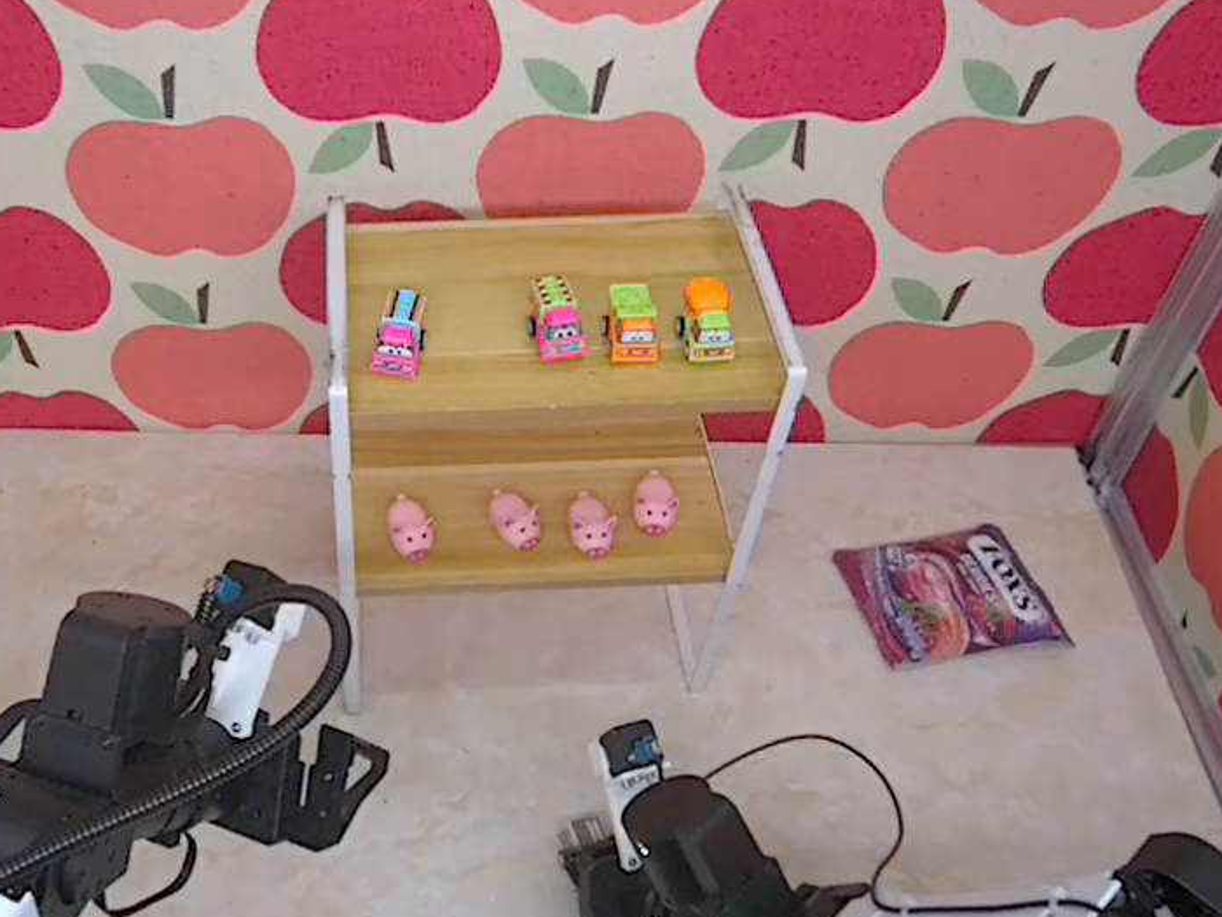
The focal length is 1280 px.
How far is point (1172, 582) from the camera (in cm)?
118.6
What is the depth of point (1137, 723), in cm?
104.4
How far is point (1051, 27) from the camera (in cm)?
95.8
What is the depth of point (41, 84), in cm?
99.0
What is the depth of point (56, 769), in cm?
60.5
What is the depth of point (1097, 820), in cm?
98.8
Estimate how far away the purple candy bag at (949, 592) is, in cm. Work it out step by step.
True size ~ 16.4 cm
Edge pixels: (855, 603), (1043, 582)
Apparent size = sqrt((1043 - 855)**2 + (603 - 582)**2) = 189 px
Distance = focal length * true size / apparent size = 1280 * 16.4 / 189 = 111.1 cm
